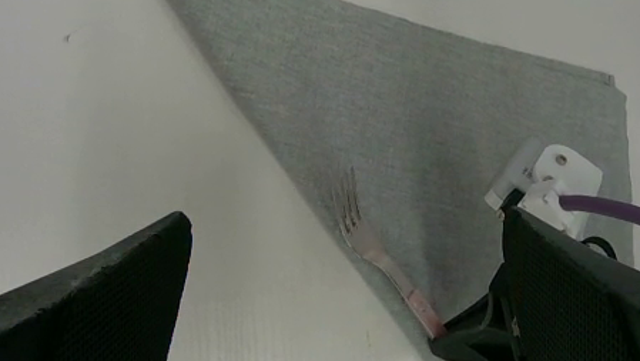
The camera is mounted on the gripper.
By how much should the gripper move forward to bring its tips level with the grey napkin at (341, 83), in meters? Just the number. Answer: 0.219
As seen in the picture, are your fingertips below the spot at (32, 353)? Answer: no
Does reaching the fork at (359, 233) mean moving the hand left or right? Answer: right
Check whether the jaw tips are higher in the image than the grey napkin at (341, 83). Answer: no
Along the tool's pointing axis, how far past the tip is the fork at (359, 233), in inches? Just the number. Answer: 4.9
